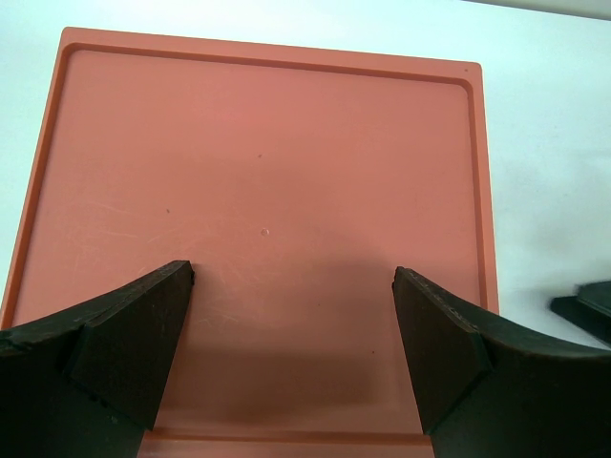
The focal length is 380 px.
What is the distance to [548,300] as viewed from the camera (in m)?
0.387

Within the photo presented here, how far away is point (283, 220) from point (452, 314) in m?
0.083

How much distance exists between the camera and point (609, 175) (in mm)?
425

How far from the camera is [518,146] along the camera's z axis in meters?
0.424

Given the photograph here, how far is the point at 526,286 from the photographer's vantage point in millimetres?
388

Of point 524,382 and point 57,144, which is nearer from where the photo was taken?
point 524,382

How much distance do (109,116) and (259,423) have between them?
0.462ft

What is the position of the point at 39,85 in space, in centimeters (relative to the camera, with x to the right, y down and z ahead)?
(-28.4, -15.7, 39.5)

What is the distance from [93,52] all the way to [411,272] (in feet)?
0.550

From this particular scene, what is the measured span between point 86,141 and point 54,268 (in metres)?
0.055

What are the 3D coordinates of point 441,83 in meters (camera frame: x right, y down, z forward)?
(0.066, -0.072, 0.180)

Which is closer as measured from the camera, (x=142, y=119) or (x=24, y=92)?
(x=142, y=119)

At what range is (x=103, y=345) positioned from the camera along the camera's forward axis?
87 mm

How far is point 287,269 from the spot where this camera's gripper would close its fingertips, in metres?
0.005

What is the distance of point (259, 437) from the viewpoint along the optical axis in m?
0.138

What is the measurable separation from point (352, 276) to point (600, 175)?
424 mm

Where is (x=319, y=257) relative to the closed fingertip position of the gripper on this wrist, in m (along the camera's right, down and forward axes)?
(0.012, -0.006, 0.007)

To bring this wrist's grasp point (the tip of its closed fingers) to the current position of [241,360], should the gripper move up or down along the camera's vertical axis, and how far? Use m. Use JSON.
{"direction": "down", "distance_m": 0.032}

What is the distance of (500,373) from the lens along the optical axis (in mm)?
69

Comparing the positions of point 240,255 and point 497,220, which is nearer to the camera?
point 240,255

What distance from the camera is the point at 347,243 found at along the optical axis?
15.8 centimetres

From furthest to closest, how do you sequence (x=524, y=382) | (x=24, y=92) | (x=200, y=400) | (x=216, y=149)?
1. (x=24, y=92)
2. (x=216, y=149)
3. (x=200, y=400)
4. (x=524, y=382)

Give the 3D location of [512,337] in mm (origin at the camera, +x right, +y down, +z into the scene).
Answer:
(44, 22, 79)

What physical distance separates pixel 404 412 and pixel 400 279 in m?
0.053

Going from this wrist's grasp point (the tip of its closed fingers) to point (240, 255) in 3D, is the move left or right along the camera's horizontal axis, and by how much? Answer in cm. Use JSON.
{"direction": "left", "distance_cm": 2.1}

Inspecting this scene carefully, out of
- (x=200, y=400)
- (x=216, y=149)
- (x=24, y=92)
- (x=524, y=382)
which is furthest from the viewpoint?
(x=24, y=92)

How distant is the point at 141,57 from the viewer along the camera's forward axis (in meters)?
0.169
